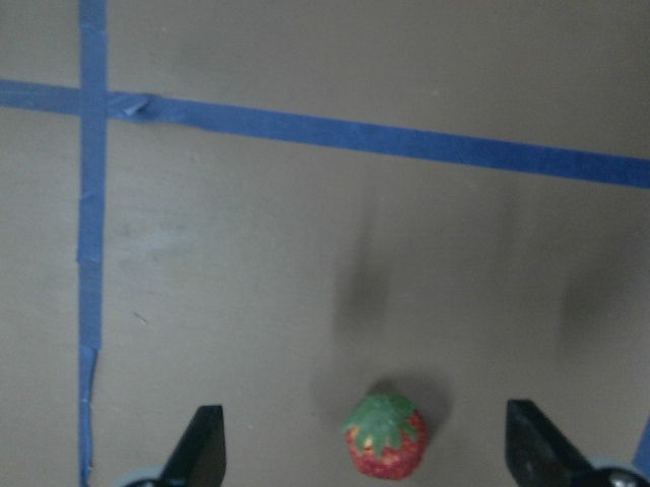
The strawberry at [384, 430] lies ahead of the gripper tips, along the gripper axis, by 1.1 centimeters.
